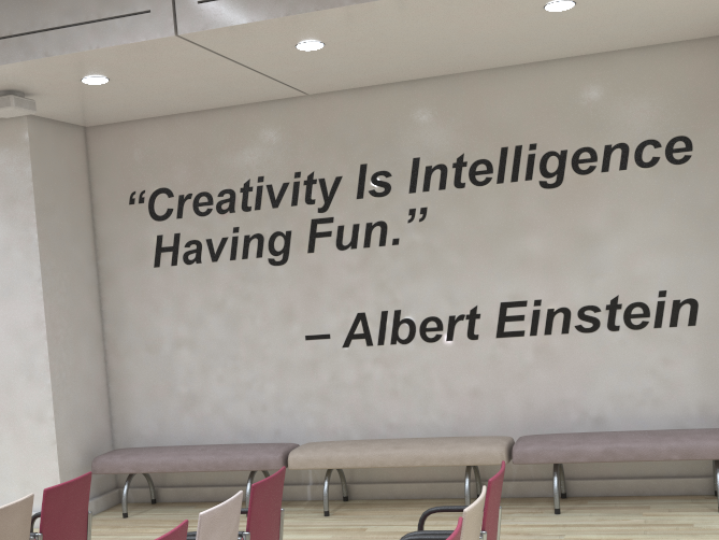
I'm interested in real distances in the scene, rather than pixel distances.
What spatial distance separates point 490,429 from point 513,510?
755 millimetres

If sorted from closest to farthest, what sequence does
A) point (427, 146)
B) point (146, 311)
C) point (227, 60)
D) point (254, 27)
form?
point (254, 27) → point (227, 60) → point (427, 146) → point (146, 311)

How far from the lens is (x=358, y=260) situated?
322 inches

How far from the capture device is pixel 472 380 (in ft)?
25.9

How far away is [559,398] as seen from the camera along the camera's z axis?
768 centimetres

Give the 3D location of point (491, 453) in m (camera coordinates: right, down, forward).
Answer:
(1.02, 1.41, 7.28)

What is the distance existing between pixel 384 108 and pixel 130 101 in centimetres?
210

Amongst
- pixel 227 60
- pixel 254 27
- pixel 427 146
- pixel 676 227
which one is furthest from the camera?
pixel 427 146

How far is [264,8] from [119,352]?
4.21 meters

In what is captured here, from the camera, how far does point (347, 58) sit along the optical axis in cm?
701

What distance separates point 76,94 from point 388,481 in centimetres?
406

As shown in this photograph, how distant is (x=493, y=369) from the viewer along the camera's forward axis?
7840 mm

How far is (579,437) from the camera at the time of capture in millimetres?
7217

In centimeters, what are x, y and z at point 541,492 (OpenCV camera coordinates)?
(148, 180, 768)

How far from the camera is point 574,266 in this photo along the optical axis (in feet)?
25.0

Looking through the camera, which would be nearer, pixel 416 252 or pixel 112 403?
pixel 416 252

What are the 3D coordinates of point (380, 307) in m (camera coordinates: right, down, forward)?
(0.18, 0.32, 8.12)

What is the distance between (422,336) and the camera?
802 centimetres

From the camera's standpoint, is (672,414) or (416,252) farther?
(416,252)

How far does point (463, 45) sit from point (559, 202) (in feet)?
5.15

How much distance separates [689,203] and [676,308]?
2.67ft

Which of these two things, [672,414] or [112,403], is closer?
[672,414]

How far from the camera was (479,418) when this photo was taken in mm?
7880
